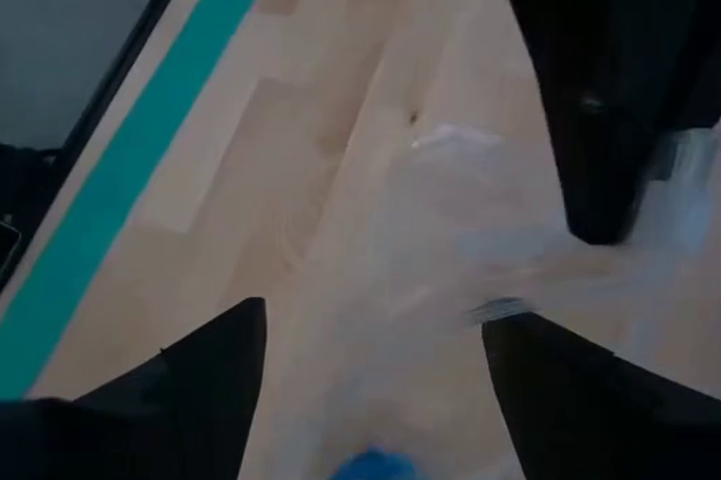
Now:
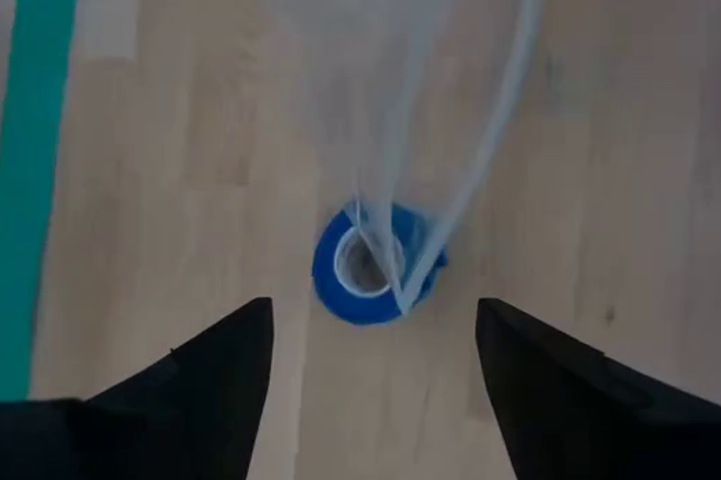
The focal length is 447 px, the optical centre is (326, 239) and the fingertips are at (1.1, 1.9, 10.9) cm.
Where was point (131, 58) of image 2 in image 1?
[183, 230]
